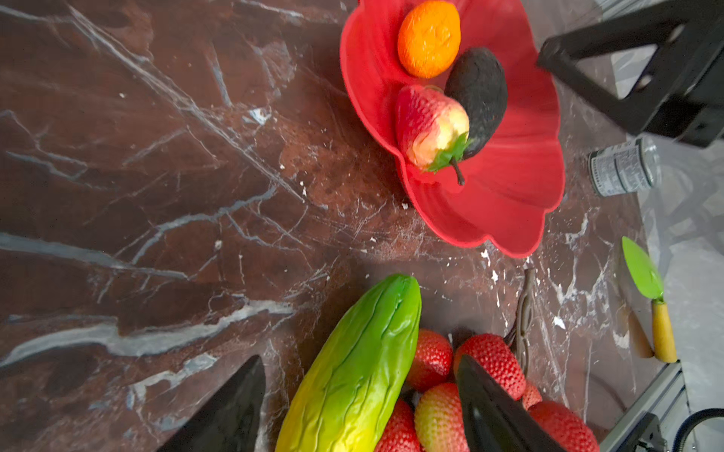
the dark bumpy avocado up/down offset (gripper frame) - up: 9 centimetres
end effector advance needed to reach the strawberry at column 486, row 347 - 5 centimetres
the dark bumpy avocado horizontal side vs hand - right
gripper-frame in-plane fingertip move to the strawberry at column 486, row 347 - right: 8 centimetres and down: 5 centimetres
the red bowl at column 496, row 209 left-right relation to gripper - right
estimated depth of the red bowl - 23 centimetres
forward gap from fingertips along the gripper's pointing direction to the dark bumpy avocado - 17 centimetres
